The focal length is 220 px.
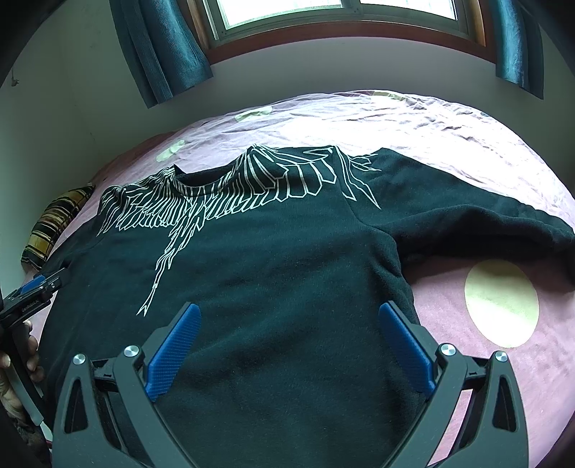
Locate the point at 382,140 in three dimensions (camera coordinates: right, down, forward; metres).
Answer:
(0.170, -0.183, 0.345)

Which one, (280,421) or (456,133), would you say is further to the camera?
(456,133)

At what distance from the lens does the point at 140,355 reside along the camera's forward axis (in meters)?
0.06

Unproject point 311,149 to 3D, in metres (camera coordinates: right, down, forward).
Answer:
(0.034, -0.136, 0.308)

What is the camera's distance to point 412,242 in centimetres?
18.0

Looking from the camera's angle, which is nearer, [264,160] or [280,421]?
[280,421]

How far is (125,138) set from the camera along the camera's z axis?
78.5 cm

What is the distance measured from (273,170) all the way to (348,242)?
0.492ft

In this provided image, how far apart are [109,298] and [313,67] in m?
0.81

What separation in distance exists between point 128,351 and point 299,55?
2.664 feet

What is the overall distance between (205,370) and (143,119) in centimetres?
104.7

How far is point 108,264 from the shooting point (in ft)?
0.93

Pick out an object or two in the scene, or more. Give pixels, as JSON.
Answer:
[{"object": "pink sheet", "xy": [546, 366]}, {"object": "window", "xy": [287, 14]}]

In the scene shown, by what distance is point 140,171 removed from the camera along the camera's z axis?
1.691 ft

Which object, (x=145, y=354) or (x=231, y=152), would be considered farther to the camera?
(x=231, y=152)

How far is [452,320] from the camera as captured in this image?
0.463 ft

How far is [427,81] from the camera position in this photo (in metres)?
0.51

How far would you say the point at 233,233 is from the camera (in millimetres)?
249
